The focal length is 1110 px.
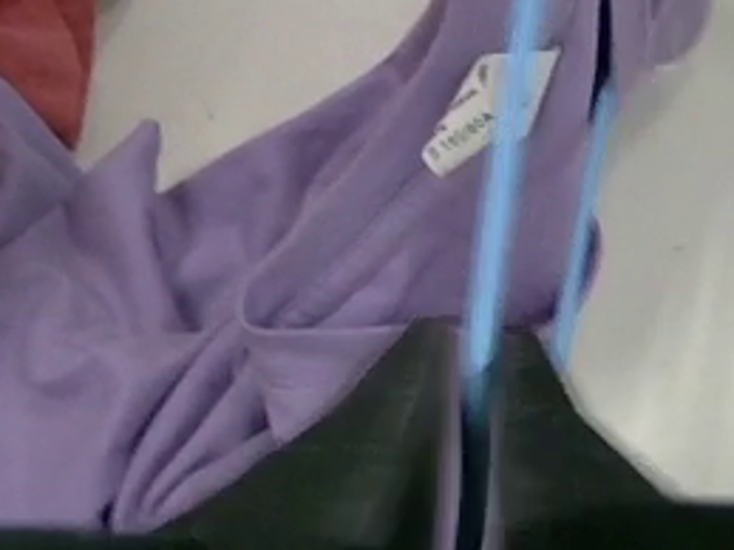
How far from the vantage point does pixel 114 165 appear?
0.388m

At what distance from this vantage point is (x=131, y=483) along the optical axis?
0.329 m

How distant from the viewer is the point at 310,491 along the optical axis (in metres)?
0.085

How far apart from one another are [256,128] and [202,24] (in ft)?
0.199

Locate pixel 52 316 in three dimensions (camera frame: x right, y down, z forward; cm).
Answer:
(-9.9, 1.3, 36.7)

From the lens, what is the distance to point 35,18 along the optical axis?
1.461 ft

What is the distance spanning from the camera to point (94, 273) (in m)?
0.377

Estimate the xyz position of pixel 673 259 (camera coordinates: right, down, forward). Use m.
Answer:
(0.124, -0.006, 0.439)

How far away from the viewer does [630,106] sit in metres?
0.479

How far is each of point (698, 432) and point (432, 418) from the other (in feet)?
1.053

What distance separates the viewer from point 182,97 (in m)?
0.460

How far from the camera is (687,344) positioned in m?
0.419

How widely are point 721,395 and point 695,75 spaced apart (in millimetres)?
163

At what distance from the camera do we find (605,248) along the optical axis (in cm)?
43.9

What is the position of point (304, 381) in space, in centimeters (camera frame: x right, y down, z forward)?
(-1.7, 3.1, 32.8)
